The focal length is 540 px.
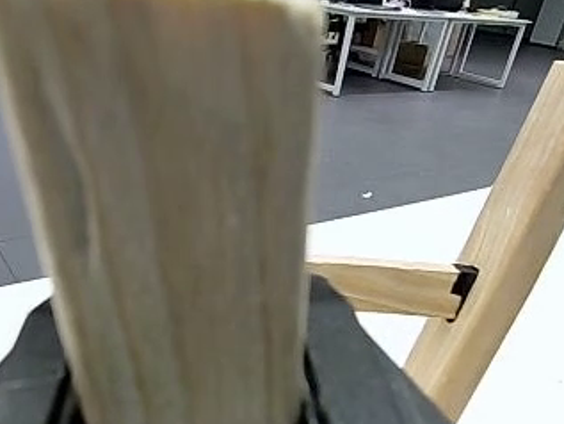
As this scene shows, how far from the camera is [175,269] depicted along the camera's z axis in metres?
0.053

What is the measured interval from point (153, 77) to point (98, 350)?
0.093 ft

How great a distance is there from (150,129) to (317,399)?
0.035 m

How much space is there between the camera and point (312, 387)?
0.205 ft

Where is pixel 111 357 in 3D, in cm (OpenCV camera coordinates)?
(-1.8, 1.5, 5.5)

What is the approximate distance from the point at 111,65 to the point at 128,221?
0.014m

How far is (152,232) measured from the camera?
5.1 cm

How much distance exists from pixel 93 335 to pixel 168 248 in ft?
0.042

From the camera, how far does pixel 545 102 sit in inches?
7.57

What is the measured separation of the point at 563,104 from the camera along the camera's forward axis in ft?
0.605

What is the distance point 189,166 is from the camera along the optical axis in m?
0.050

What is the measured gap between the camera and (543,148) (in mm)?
189

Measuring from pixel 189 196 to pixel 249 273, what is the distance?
0.010 metres

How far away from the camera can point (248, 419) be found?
5.9 cm

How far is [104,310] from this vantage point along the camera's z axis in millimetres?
53

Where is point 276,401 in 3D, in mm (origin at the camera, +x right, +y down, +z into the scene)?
(-1, 21, 59)

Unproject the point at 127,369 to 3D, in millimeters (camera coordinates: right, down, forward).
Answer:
(-17, 17, 55)
